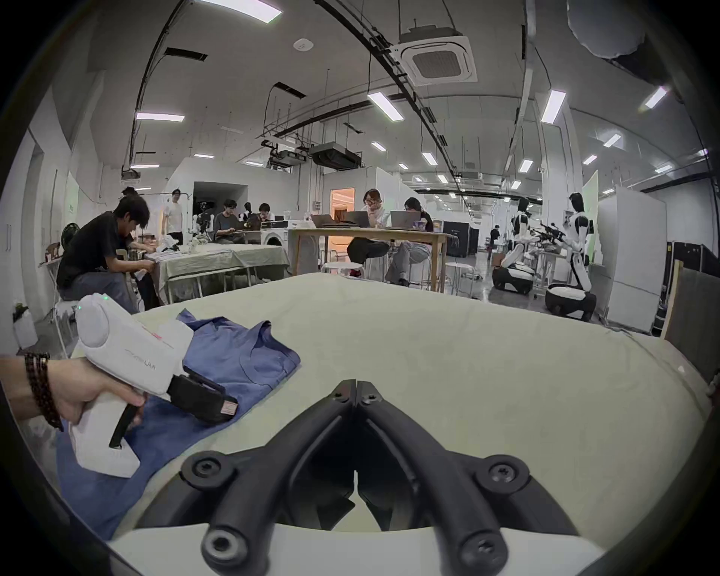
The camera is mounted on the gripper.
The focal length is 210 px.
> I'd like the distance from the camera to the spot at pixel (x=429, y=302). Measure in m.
Estimated at 0.733 meters.
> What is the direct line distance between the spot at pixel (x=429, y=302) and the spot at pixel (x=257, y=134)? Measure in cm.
approx 802.3 centimeters
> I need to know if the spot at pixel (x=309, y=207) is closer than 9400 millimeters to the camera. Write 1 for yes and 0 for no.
1
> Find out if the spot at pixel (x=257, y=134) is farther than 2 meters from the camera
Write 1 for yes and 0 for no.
1
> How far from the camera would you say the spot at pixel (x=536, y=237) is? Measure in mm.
2394 millimeters or so.
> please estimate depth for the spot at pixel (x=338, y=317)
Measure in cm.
Approximately 57.4 centimeters.
